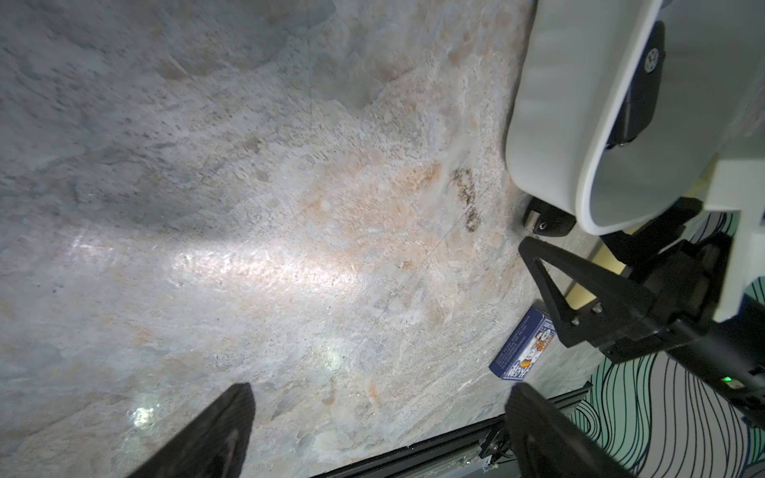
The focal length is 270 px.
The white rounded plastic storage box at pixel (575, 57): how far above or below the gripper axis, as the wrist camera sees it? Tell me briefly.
Around 4.1 inches up, I think.

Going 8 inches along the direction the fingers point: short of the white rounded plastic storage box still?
no

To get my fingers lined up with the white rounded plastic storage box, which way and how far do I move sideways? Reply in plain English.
Roughly 3.8 inches right for the white rounded plastic storage box.

